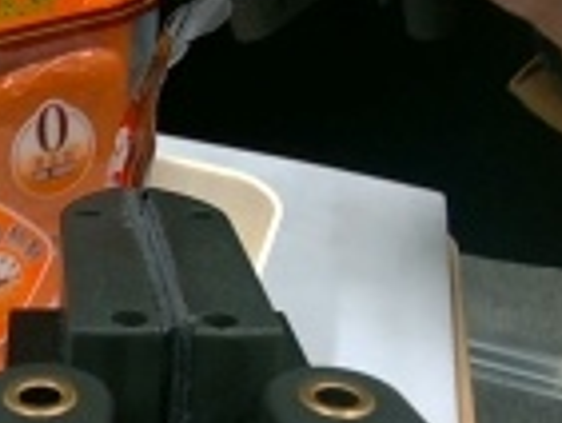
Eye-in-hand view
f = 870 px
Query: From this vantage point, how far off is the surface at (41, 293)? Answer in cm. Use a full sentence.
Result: The camera is separated from the surface at (41, 293) by 33.3 cm.
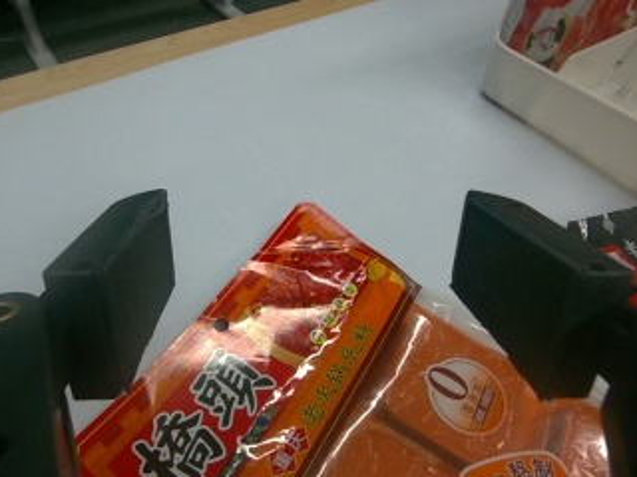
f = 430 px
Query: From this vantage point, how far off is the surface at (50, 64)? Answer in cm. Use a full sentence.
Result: The camera is separated from the surface at (50, 64) by 139.4 cm.
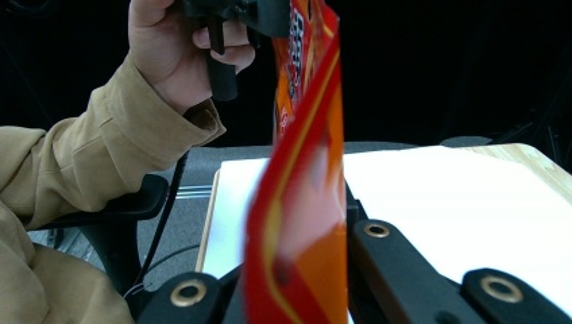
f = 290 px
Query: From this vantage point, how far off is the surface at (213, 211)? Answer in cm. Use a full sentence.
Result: The camera is separated from the surface at (213, 211) by 42.3 cm.
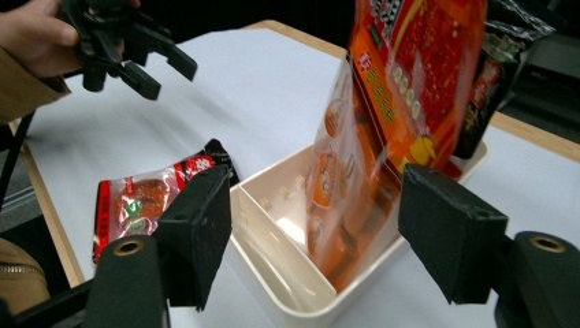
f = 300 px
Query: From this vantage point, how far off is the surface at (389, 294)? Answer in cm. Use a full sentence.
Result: The camera is separated from the surface at (389, 294) by 25.8 cm.
